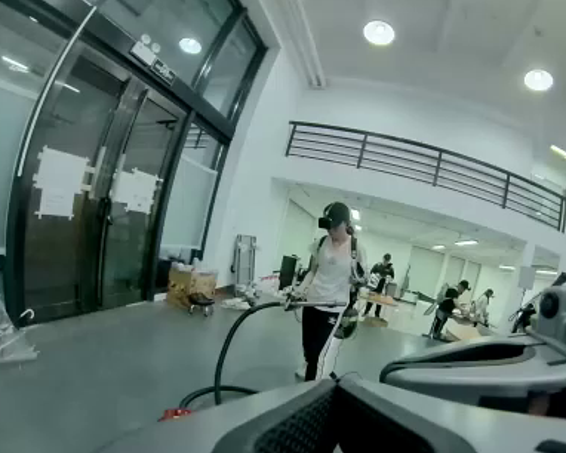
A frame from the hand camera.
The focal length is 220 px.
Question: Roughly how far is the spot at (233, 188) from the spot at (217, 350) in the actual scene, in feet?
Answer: approximately 8.3 ft

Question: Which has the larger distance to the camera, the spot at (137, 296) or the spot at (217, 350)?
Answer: the spot at (137, 296)

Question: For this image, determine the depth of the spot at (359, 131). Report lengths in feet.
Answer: approximately 14.6 ft

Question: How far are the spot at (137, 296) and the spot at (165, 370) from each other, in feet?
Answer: approximately 5.0 ft

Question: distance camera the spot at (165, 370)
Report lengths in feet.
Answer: approximately 5.0 ft

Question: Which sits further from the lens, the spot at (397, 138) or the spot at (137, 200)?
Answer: the spot at (397, 138)

